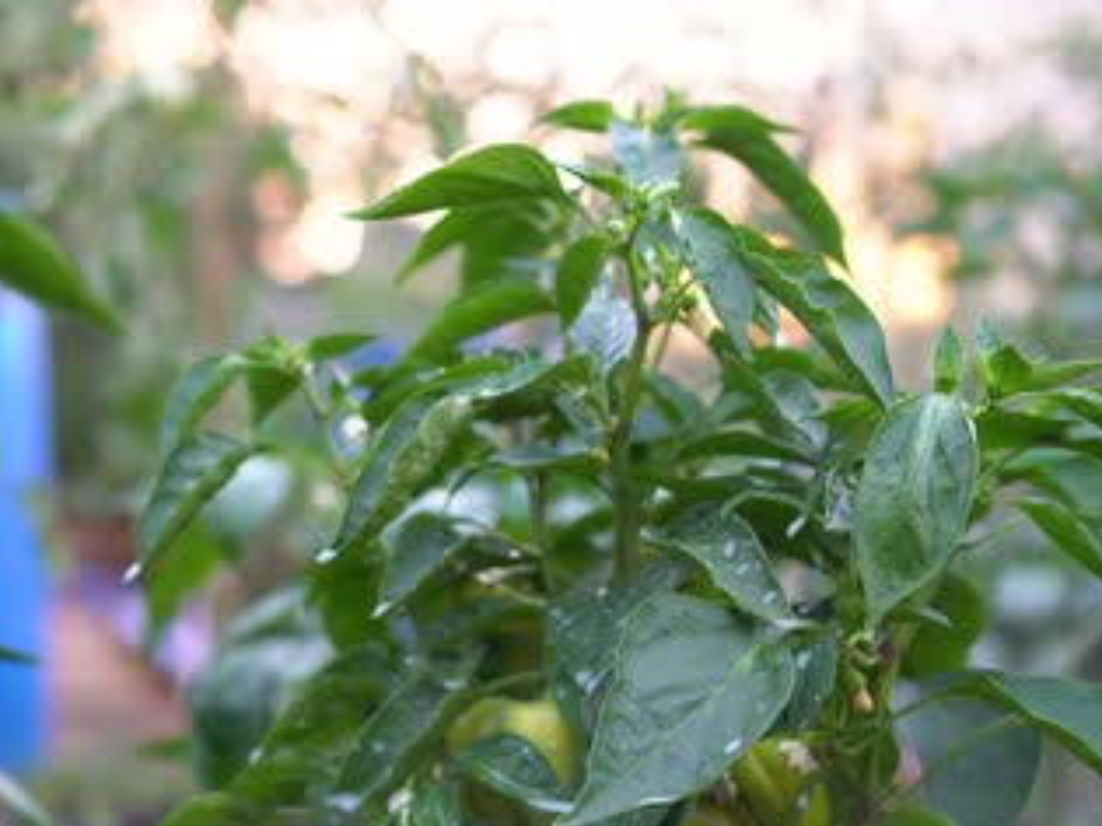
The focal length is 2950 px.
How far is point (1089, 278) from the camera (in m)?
1.889
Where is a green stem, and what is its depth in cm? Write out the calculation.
Pixel: (627, 428)
Endpoints: (620, 582), (634, 250)
Size in the image = sqrt((634 - 620)^2 + (582 - 250)^2) = 332 px
Physical size ≈ 12.2 cm
Distance from the camera = focal length * physical size / size in the image = 2950 * 12.2 / 332 = 108.4 cm
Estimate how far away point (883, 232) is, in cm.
216.9
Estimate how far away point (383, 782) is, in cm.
106.1
